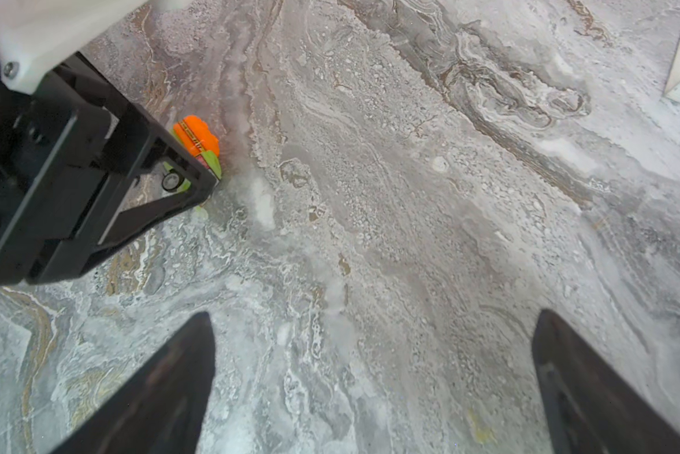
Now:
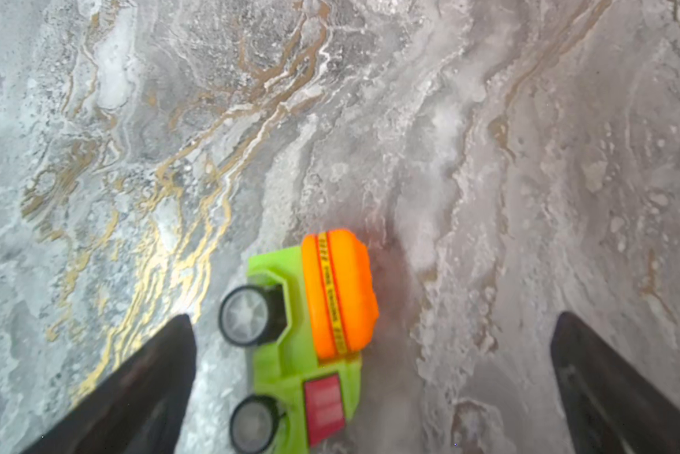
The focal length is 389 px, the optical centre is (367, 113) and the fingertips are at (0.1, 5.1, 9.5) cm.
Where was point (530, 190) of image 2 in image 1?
[278, 79]
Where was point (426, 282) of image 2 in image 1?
[249, 135]
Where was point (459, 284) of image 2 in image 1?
[263, 127]
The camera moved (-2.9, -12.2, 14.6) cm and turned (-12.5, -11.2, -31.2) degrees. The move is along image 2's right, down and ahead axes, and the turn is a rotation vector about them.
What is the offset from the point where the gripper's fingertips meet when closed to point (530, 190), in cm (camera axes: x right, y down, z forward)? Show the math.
In image 1: (278, 79)
Lens distortion: small
With the camera's turn undone = (278, 79) rotated by (12.5, 11.2, 31.2) degrees = (404, -27)
Parallax in y = -27 - 190 = -217 px
Pixels from centre = -27 - 113 = -140 px
Depth = (focal length · move down - pixels from centre · move ahead) / parallax = (389 · (-12.2) - (-140) · 14.6) / (-217) = (-4745.8 - (-2044)) / (-217) = -2701.8 / (-217) = 12.5 cm
Right of the camera ≈ 5.2 cm
Down from the camera ≈ 2.3 cm
Offset = (right, down, depth) - fingertips = (5.2, 2.3, 12.5) - (0.1, 5.1, 9.5) = (5.1, -2.8, 3.0) cm
Between the fingers? no
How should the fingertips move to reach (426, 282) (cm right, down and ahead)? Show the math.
In image 1: (249, 135)
Lens distortion: small
With the camera's turn undone = (249, 135) rotated by (12.5, 11.2, 31.2) degrees = (351, 10)
Parallax in y = 10 - 282 = -272 px
Pixels from centre = 10 - 113 = -103 px
Depth = (focal length · move down - pixels from centre · move ahead) / parallax = (389 · (-12.2) - (-103) · 14.6) / (-272) = (-4745.8 - (-1503.8)) / (-272) = -3242 / (-272) = 11.9 cm
Right of the camera ≈ 1.8 cm
Down from the camera ≈ 4.8 cm
Offset = (right, down, depth) - fingertips = (1.8, 4.8, 11.9) - (0.1, 5.1, 9.5) = (1.7, -0.3, 2.4) cm
Between the fingers? no
